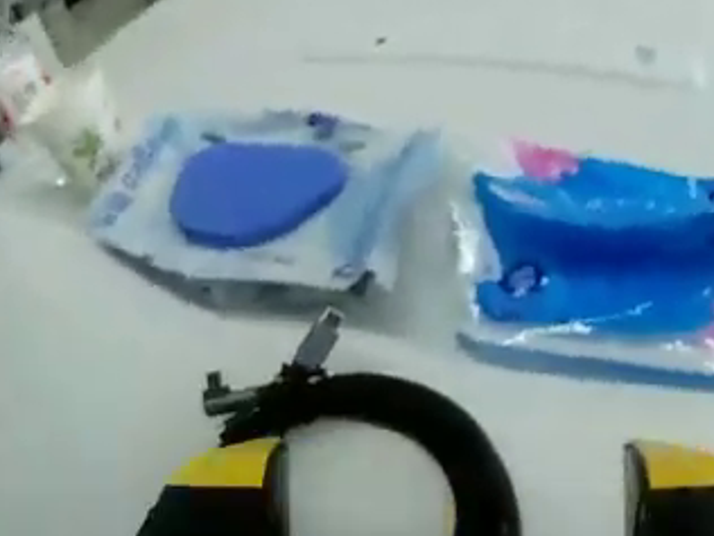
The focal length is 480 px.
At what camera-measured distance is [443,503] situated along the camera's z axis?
143mm

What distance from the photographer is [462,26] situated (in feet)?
1.079

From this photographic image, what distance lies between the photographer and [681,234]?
139 millimetres

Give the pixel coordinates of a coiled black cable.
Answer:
(380, 519)

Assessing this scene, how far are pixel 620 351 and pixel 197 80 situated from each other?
1.272ft

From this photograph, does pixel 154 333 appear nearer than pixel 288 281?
No

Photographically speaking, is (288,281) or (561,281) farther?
(288,281)

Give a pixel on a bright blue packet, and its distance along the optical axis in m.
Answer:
(631, 268), 0.152 m

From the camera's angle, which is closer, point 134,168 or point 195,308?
point 195,308

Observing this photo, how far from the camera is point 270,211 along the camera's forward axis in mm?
231

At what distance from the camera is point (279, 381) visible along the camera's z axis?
0.570 feet

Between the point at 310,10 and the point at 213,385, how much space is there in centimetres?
38.3

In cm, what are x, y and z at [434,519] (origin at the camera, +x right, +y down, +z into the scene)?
(2.2, 8.2, 14.0)

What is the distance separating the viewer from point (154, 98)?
39.4cm

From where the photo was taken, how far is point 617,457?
5.21 inches

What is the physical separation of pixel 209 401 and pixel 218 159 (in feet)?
0.498

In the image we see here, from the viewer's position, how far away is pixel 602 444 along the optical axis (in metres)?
0.137

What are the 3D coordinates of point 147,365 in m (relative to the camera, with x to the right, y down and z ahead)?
(-0.101, 0.046, 0.212)

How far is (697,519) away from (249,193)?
232 millimetres

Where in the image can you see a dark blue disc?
[263,200]
